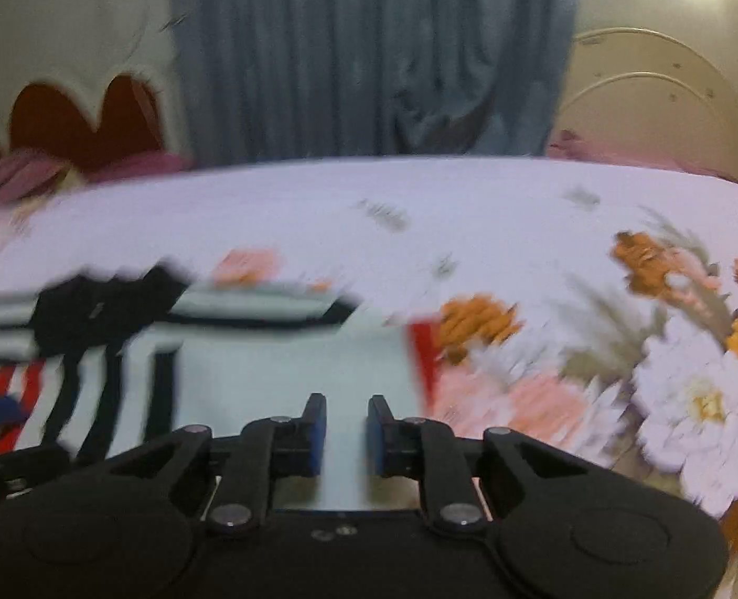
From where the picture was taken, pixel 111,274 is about 271 mm away.
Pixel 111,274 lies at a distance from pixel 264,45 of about 1210 mm.
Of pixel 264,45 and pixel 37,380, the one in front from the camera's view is pixel 37,380.
